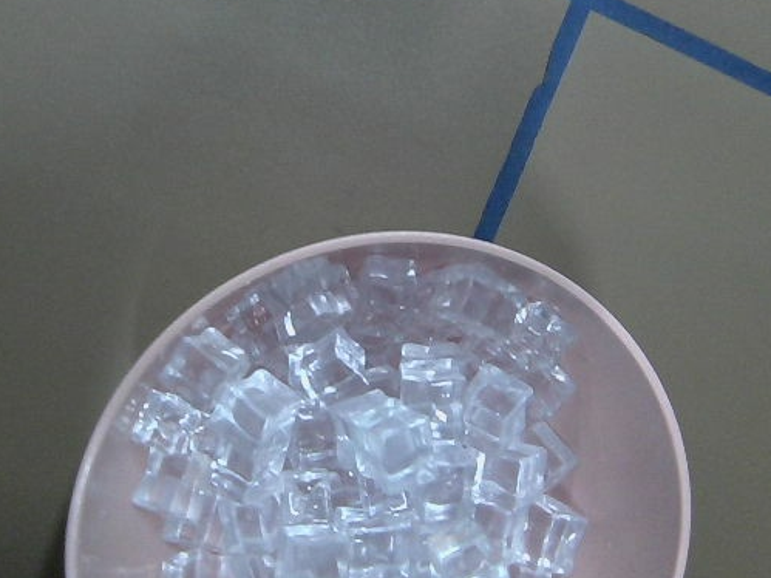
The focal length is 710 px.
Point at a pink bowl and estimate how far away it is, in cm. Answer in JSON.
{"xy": [628, 486], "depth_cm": 26.1}
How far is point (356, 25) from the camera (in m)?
0.309
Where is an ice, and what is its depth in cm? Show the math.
Pixel: (206, 359)
Edge pixels: (175, 393), (228, 341)
Size in pixels = sqrt((228 - 175)^2 + (393 - 341)^2) = 74 px
True size ≈ 2.6 cm
Depth = focal length * true size / size in pixels = 710 * 2.6 / 74 = 24.9 cm
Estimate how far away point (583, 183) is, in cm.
32.8
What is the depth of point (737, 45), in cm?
33.2
